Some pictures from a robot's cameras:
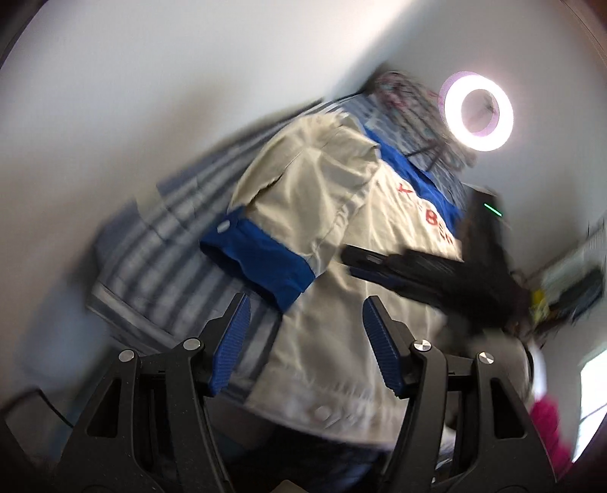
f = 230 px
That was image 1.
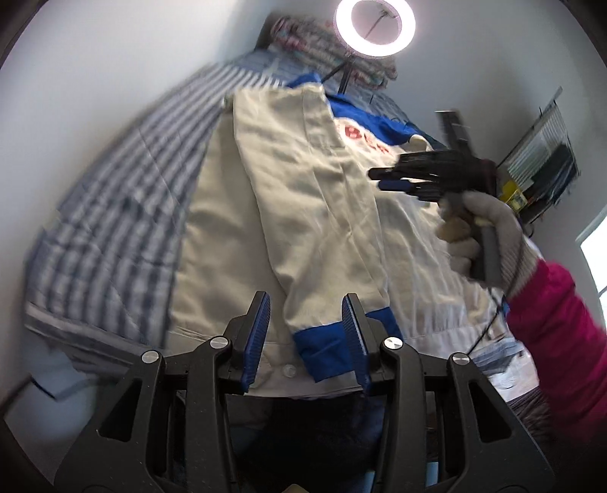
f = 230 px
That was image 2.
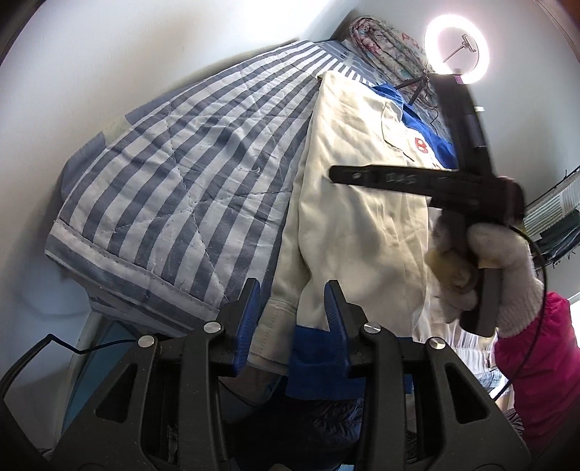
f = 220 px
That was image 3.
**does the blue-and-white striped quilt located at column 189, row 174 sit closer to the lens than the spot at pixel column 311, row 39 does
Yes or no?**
Yes.

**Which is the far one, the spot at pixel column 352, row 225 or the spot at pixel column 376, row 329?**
The spot at pixel column 352, row 225.

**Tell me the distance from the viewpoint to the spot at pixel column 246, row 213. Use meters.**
Around 0.175 m.

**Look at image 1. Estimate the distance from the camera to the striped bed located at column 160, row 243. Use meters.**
Around 0.195 m.

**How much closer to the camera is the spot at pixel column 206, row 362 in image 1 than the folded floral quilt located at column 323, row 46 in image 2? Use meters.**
0.878 m.

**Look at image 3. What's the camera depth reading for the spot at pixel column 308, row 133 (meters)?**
Around 0.251 m.

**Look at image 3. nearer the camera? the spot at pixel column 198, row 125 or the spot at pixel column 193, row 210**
The spot at pixel column 193, row 210.

